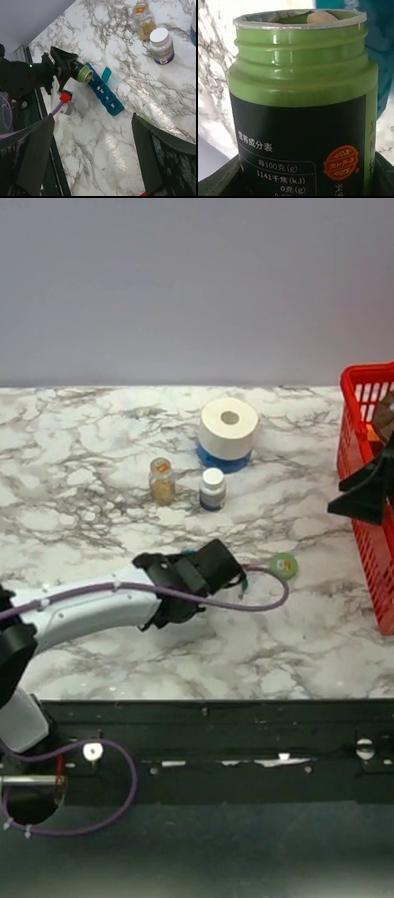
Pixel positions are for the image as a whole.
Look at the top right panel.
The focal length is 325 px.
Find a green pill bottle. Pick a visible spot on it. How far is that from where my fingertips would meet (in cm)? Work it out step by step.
Where the fingertips would meet: pixel (312, 155), depth: about 14.9 cm
Green pill bottle: pixel (304, 152), depth: about 9.6 cm
Ahead = object depth - fingertip depth = 9.6 - 14.9 = -5.3 cm
Right of the fingertips: about 0.0 cm
Down from the fingertips: about -0.8 cm
Distance = sqrt(ahead^2 + right^2 + down^2) = sqrt((-5.3)^2 + 0.0^2 + (-0.8)^2) = 5.4 cm
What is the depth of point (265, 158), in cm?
10.0
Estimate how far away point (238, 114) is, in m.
0.101
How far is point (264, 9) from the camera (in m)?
0.212
